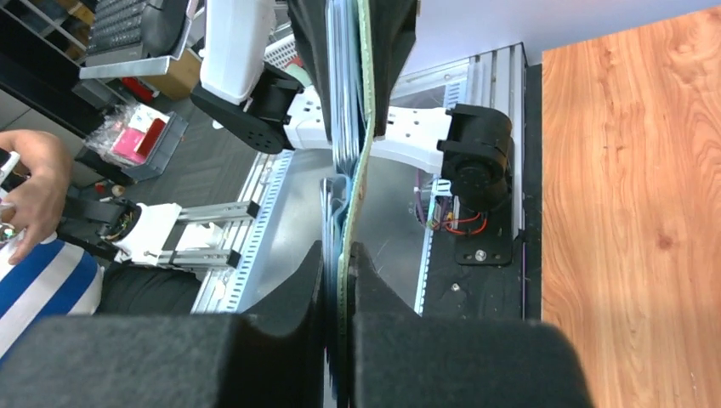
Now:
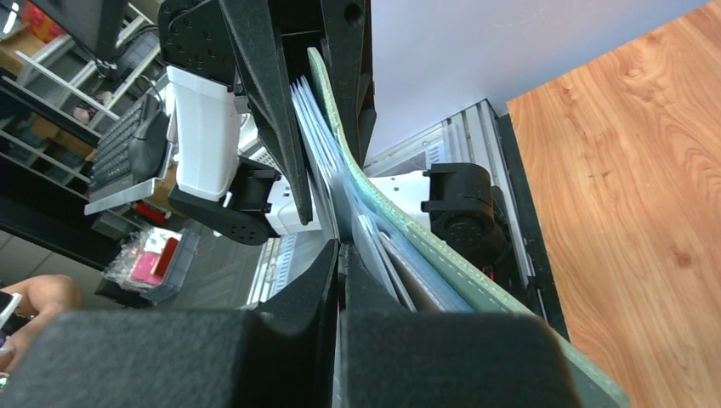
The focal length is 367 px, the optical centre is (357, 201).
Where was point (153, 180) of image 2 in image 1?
[167, 58]
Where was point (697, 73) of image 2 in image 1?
out of view
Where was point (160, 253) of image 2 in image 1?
[145, 132]
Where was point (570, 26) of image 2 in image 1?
out of view
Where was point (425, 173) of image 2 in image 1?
[448, 112]
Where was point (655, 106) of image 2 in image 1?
[691, 90]
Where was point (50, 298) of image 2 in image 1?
[41, 160]
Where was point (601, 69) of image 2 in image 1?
[651, 37]
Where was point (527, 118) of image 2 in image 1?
[559, 73]
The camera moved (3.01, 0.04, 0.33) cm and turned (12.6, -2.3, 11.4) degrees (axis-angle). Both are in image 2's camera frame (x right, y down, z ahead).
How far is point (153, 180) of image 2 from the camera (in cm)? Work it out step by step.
Match in image 1: (167, 58)
Lens distortion: small
Without the rotation = (167, 58) rotated by (-12.6, 2.3, -11.4) degrees = (179, 182)
Disparity in x = 179 - 153 = 26 px
Pixels from centre = 179 - 357 = -178 px
Depth = (focal length · move right - pixels from centre · move ahead) / disparity = (367 · 3.01 - (-178) · 0.33) / 26 = (1104.67 - (-58.74)) / 26 = 1163.41 / 26 = 44.7 cm
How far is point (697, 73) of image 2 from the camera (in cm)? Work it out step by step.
Match in image 1: out of view, so can't triangulate
Depth by eye ≈ 43.5 cm
